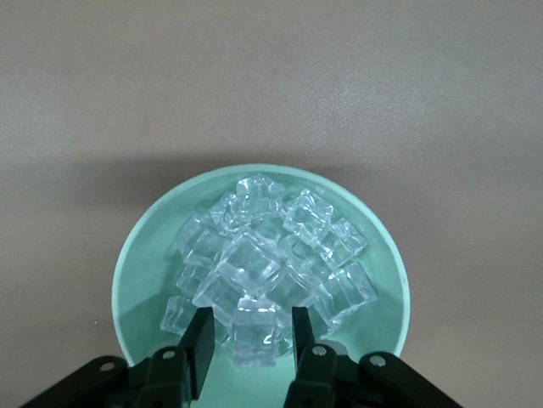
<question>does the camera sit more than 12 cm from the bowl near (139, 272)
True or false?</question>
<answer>True.</answer>
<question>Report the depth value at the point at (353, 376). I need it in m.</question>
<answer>0.11 m.</answer>
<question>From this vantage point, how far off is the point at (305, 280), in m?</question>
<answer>0.17 m.</answer>
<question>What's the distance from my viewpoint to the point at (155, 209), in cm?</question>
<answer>14 cm.</answer>
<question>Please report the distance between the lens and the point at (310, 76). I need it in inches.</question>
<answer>7 in.</answer>
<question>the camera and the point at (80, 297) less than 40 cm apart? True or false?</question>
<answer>True.</answer>
